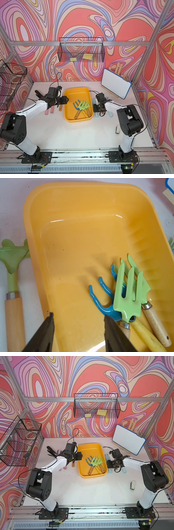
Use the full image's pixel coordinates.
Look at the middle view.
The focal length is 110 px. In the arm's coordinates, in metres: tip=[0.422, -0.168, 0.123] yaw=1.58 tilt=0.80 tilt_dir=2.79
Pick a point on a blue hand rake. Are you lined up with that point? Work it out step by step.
Blue hand rake: at (100, 307)
Spot straight below the gripper: (57, 308)
Gap right in the image ≈ 0.078 m
Gap up in the image ≈ -0.002 m
Image right, in the arm's axes = (cos(yaw), sin(yaw)) = (cos(1.58), sin(1.58)) = (-0.009, 1.000)
Image up, in the arm's axes = (-sin(yaw), cos(yaw)) = (-1.000, -0.009)
Move = gap right × image right + gap up × image up = 0.078 × (-0.009, 1.000) + (-0.002) × (-1.000, -0.009) = (0.001, 0.078) m
Target = tip + move = (0.422, -0.168) + (0.001, 0.078) = (0.423, -0.090) m
Length of the move = √(0.001² + 0.078²) = 0.078 m
Lined up (within 0.02 m)? 0.078 ≥ 0.02, so no
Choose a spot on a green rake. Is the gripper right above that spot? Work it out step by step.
Green rake: at (8, 253)
Spot straight below the gripper: (57, 308)
Gap right in the image ≈ -0.082 m
Gap up in the image ≈ 0.079 m
Image right, in the arm's axes = (cos(yaw), sin(yaw)) = (cos(1.58), sin(1.58)) = (-0.009, 1.000)
Image up, in the arm's axes = (-sin(yaw), cos(yaw)) = (-1.000, -0.009)
Move = gap right × image right + gap up × image up = -0.082 × (-0.009, 1.000) + 0.079 × (-1.000, -0.009) = (-0.078, -0.083) m
Target = tip + move = (0.422, -0.168) + (-0.078, -0.083) = (0.344, -0.251) m
Length of the move = √((-0.078)² + (-0.083)²) = 0.114 m
Lined up (within 0.02 m)? 0.114 ≥ 0.02, so no
